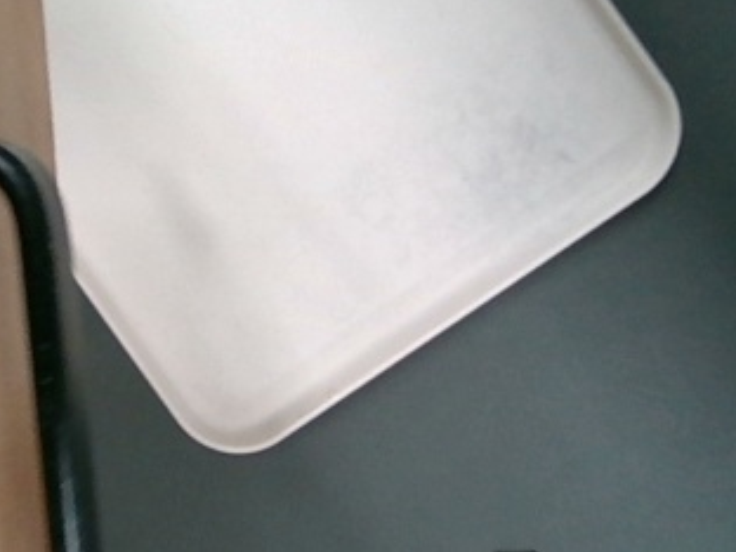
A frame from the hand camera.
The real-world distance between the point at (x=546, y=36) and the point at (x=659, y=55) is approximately two inches.
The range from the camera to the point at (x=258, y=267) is seventeen inches.
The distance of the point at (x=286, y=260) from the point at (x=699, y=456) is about eight inches.
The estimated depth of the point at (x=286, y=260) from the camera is seventeen inches.
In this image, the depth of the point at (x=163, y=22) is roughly seventeen inches.
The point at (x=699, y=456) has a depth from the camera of seventeen inches.
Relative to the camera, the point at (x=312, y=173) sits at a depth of seventeen inches.
